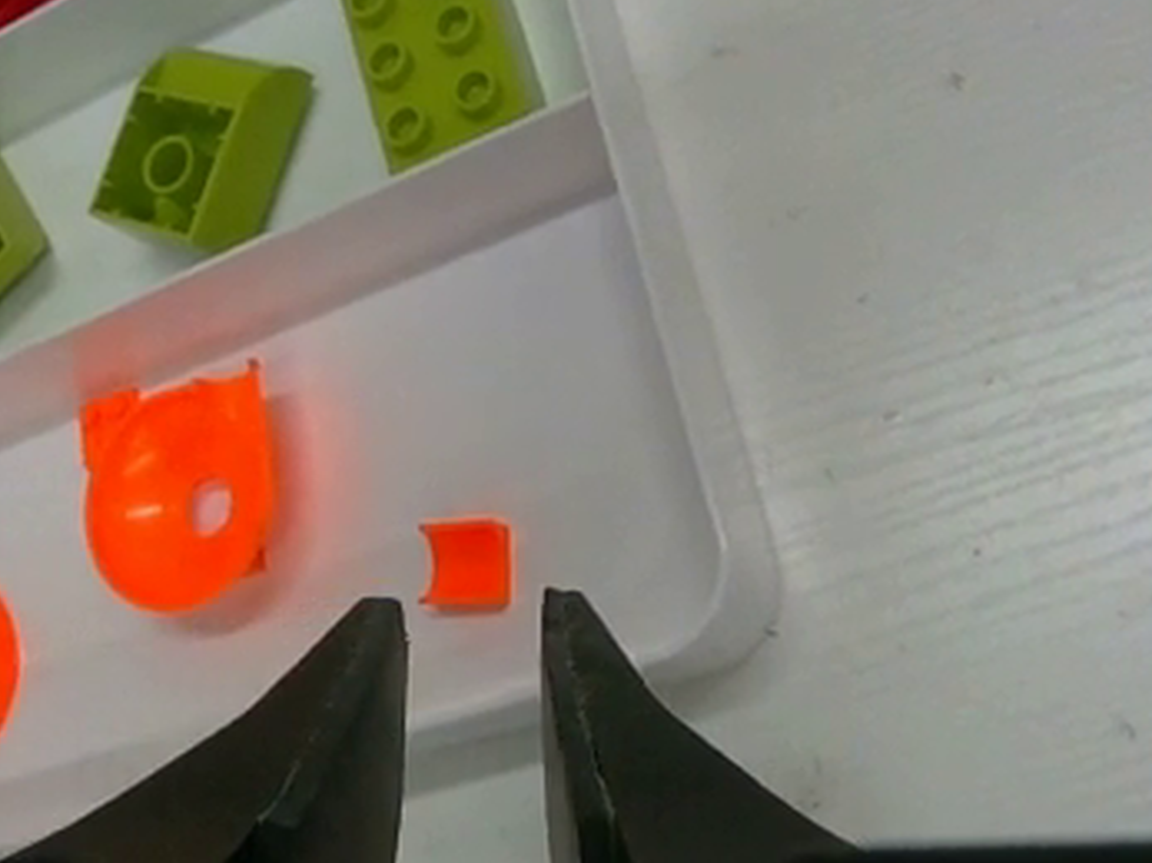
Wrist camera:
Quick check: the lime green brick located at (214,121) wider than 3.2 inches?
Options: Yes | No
No
